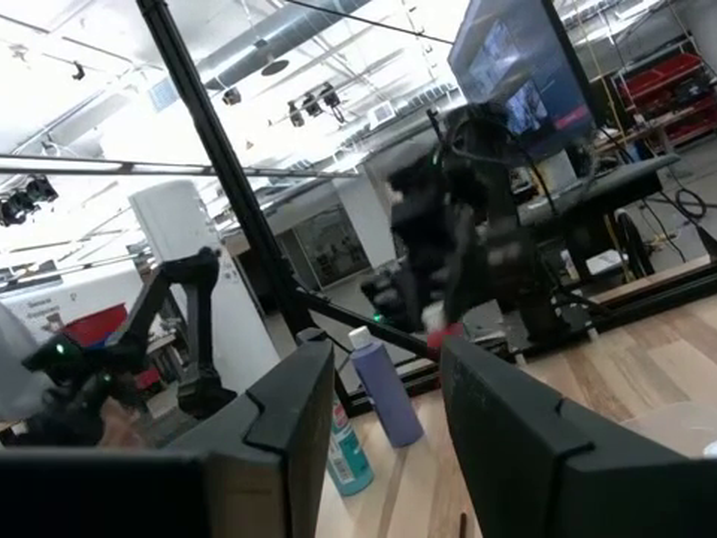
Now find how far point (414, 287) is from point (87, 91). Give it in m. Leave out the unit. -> 3.94
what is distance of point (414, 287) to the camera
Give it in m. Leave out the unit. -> 0.50
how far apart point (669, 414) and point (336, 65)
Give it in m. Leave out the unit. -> 5.04
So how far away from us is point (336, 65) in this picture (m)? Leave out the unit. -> 4.96
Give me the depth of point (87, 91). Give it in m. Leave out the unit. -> 3.55
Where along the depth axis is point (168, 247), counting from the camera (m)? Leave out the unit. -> 3.84
